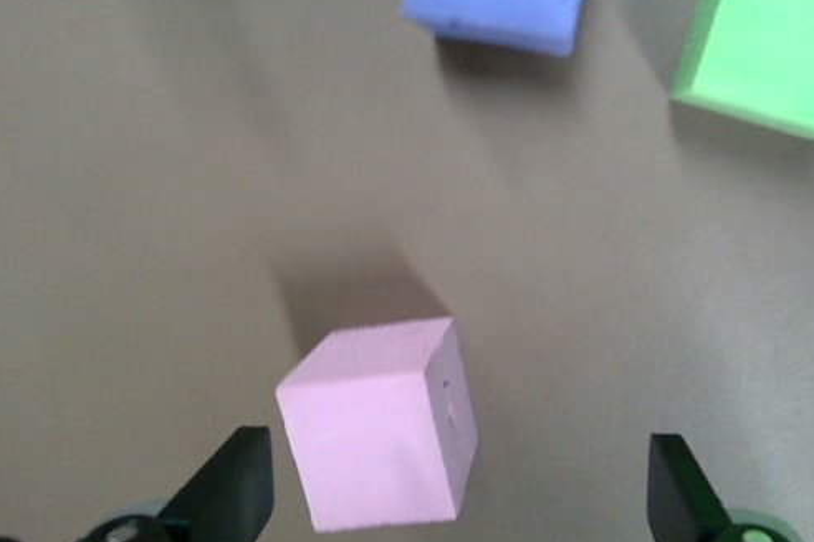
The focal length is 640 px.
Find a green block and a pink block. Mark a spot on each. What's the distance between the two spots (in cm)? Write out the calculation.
Green block: at (811, 2), depth: about 19.9 cm
Pink block: at (376, 402), depth: about 24.1 cm
Difference across the image: about 19.8 cm
Depth difference = 24.1 - 19.9 = 4.2 cm
Straight-line distance = sqrt(difference across the image^2 + depth difference^2) = sqrt(19.8^2 + 4.2^2) = 20.2 cm
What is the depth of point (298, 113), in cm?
28.4
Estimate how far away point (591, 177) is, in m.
0.28
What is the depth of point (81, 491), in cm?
33.3
